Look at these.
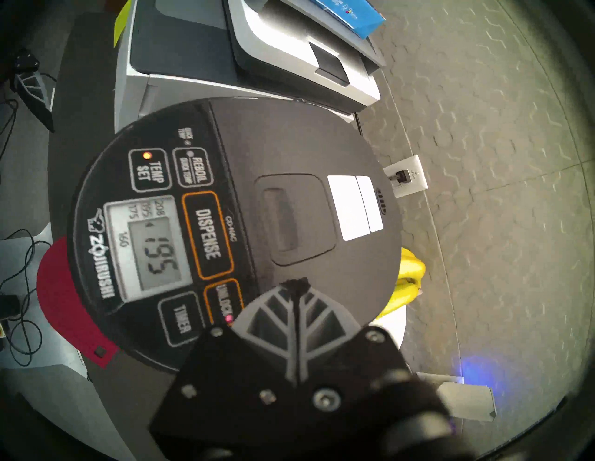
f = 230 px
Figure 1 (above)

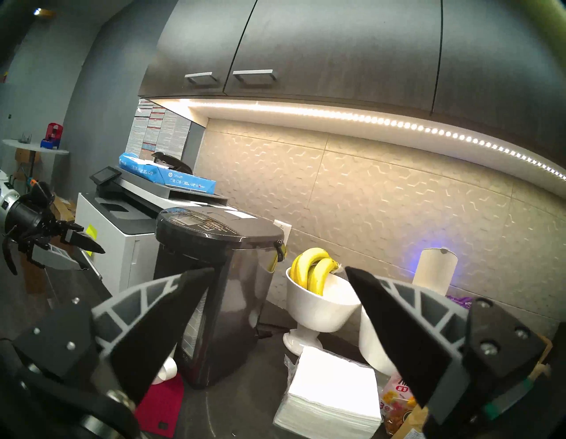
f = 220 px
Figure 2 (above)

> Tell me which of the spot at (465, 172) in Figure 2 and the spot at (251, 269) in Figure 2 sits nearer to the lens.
the spot at (251, 269) in Figure 2
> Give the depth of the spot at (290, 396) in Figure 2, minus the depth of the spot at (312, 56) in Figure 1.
0.069 m
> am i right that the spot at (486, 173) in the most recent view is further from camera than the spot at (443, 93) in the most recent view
yes
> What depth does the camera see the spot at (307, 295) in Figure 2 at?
~0.505 m
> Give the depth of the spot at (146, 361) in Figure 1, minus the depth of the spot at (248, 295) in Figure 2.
-0.326 m
